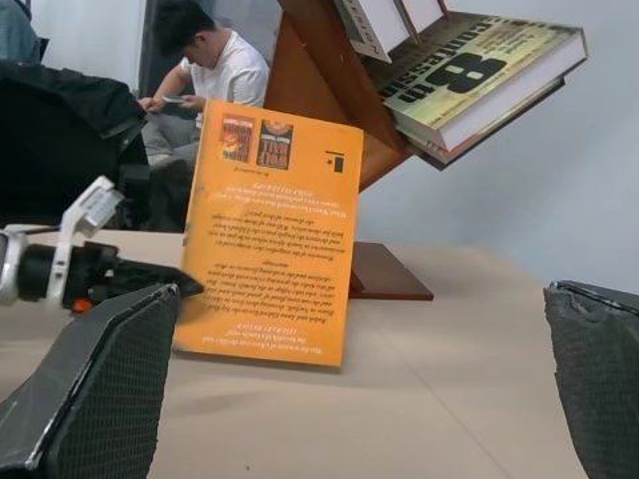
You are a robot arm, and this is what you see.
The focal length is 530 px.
Find the distance between the wooden bookshelf near (332, 75) and the camera. Give it in inches. Digits only.
25.1
Find the distance between the spot at (443, 163) and the camera. Give it in inches. Digits only.
21.1
Find the distance between the spot at (320, 270) and the camera. Give it in inches. Digits only.
19.6
Find the distance between the spot at (627, 415) and the camera. Give it in inches. Digits only.
2.9
